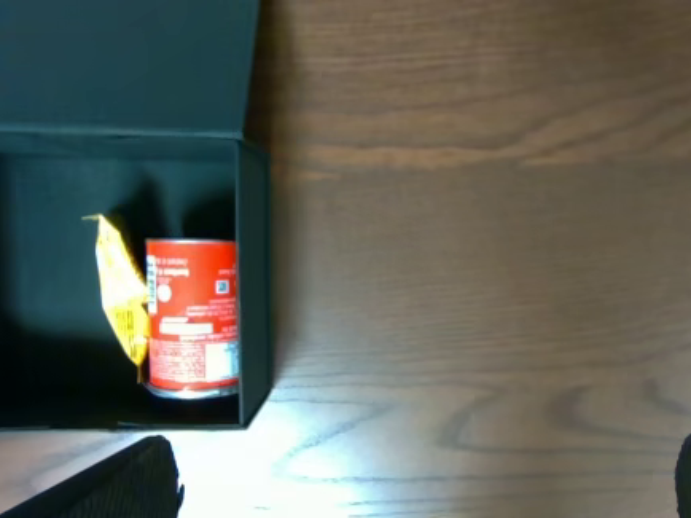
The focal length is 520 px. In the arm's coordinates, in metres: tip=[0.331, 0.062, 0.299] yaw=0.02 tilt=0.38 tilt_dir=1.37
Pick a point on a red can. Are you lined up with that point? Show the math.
Red can: pixel (191, 265)
Where the gripper would land: (385, 305)
Error right in the image ≈ -0.122 m
Error up in the image ≈ 0.032 m
Image right, in the arm's axes = (cos(yaw), sin(yaw)) = (cos(0.02), sin(0.02)) = (1.000, 0.020)
Image up, in the arm's axes = (-sin(yaw), cos(yaw)) = (-0.020, 1.000)
Move = error right · image right + error up · image up = -0.122 · (1.000, 0.020) + 0.032 · (-0.020, 1.000) = (-0.123, 0.030) m
New position = tip + move = (0.331, 0.062) + (-0.123, 0.030) = (0.208, 0.092) m
Distance to move = √((-0.123)² + 0.030²) = 0.127 m
Lined up (within 0.02 m)? 0.127 ≥ 0.02, so no
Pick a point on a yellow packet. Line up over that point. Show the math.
Yellow packet: pixel (124, 287)
Where the gripper would land: (385, 305)
Error right in the image ≈ -0.176 m
Error up in the image ≈ 0.017 m
Image right, in the arm's axes = (cos(yaw), sin(yaw)) = (cos(0.02), sin(0.02)) = (1.000, 0.020)
Image up, in the arm's axes = (-sin(yaw), cos(yaw)) = (-0.020, 1.000)
Move = error right · image right + error up · image up = -0.176 · (1.000, 0.020) + 0.017 · (-0.020, 1.000) = (-0.176, 0.013) m
New position = tip + move = (0.331, 0.062) + (-0.176, 0.013) = (0.155, 0.075) m
Distance to move = √((-0.176)² + 0.013²) = 0.176 m
Already lined up (within 0.02 m)? 0.176 ≥ 0.02, so no
